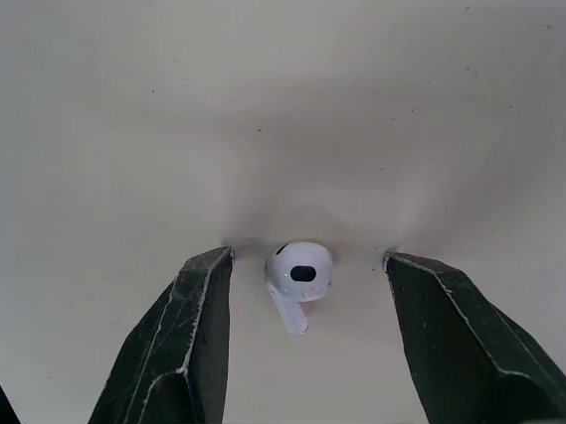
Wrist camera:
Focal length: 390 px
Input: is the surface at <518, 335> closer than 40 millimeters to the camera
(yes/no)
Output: no
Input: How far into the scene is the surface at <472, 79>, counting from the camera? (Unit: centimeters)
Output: approximately 8.3 centimeters
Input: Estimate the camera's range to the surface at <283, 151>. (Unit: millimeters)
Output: approximately 91 millimeters
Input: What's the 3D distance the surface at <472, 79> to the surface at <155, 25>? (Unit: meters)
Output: approximately 0.067 meters
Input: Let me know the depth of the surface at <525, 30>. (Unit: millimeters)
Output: approximately 78 millimeters
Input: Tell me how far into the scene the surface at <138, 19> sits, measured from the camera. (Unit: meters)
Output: approximately 0.078 meters
